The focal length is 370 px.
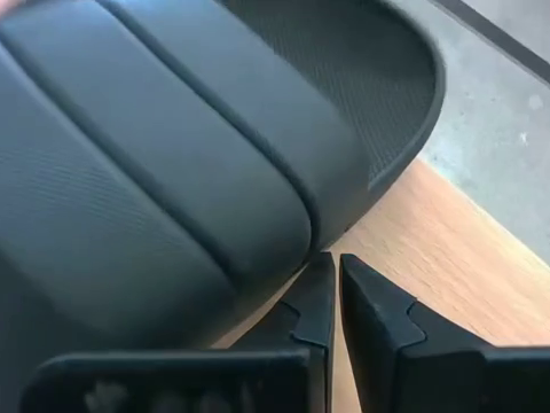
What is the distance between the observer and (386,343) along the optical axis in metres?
0.066

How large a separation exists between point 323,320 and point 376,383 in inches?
0.76

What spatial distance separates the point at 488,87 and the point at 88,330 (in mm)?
1419

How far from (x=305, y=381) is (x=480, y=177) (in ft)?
4.112

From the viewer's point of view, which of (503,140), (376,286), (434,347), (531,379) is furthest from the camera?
(503,140)

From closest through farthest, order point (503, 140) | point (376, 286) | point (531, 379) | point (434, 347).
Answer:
point (531, 379) < point (434, 347) < point (376, 286) < point (503, 140)

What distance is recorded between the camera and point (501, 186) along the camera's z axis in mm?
1100

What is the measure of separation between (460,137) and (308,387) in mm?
1285

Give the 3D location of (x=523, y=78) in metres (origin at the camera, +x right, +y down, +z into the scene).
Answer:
(0.857, -0.443, 1.212)

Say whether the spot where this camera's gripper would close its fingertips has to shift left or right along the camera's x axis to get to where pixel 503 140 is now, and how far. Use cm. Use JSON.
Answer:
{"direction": "right", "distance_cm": 71.8}

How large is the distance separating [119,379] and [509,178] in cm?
130.9

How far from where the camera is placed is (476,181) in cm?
110.7

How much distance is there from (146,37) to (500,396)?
0.121m

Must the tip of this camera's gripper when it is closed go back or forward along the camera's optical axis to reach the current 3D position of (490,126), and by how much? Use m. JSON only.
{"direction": "forward", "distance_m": 1.050}

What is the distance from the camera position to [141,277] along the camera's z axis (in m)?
0.093

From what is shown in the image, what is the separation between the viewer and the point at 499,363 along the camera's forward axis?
0.115 ft

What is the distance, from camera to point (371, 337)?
0.245 feet

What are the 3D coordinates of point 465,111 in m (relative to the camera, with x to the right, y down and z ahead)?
(0.628, -0.312, 1.177)

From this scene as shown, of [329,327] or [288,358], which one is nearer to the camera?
[288,358]

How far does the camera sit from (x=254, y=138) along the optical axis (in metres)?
0.106

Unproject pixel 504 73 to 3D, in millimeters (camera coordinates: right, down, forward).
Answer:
(793, -458, 1218)

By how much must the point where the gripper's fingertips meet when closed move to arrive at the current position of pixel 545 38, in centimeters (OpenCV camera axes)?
(99.4, -64.8, 119.4)

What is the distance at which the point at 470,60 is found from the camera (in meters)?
1.238

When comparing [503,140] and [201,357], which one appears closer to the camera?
[201,357]

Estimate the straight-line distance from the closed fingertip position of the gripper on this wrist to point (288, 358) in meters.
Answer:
0.075

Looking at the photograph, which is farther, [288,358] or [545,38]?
[545,38]

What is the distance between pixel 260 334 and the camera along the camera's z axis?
0.062 metres
